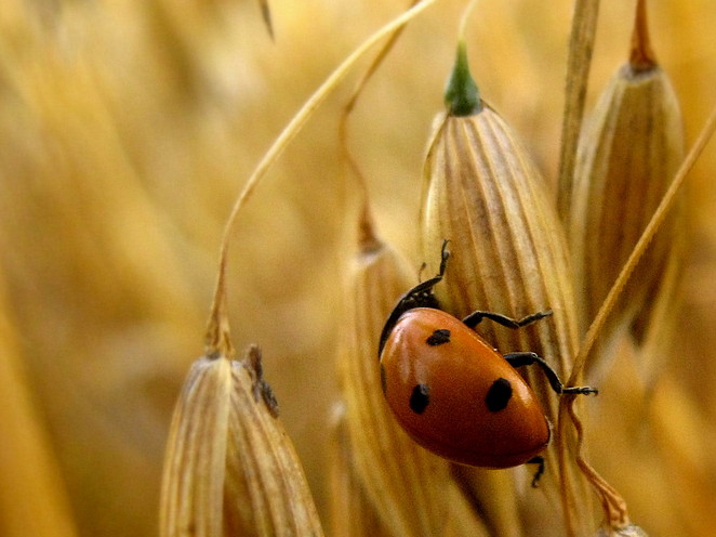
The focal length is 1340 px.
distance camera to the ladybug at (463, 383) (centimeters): 4.7
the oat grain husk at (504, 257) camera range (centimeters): 4.3
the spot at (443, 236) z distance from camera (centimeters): 4.3
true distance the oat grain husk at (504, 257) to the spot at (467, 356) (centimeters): 0.4
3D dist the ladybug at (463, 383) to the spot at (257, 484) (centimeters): 0.8
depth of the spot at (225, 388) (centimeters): 4.4
